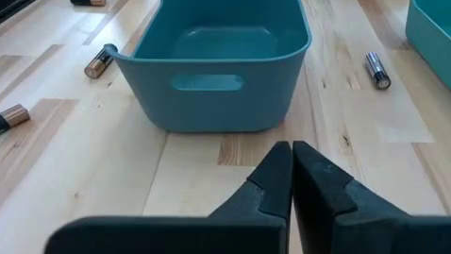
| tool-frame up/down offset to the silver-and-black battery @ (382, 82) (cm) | down by 3.1 |
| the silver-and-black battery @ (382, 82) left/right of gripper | right |
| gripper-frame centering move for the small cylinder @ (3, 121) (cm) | left by 22.0, then down by 4.6 |
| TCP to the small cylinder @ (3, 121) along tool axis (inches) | 5.2 |
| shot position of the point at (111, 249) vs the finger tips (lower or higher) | lower |
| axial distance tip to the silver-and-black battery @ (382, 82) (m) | 0.191 |
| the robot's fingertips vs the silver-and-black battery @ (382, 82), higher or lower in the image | lower |
